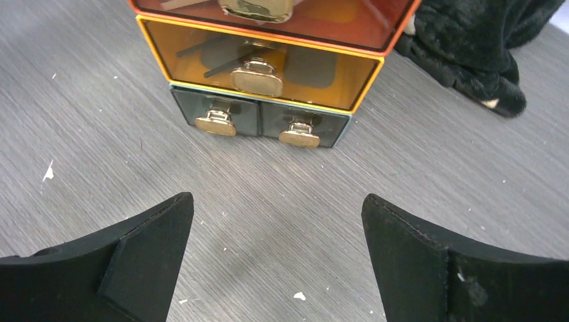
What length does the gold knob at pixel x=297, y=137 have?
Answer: 3.4 cm.
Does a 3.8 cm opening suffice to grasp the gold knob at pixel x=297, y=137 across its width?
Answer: Yes.
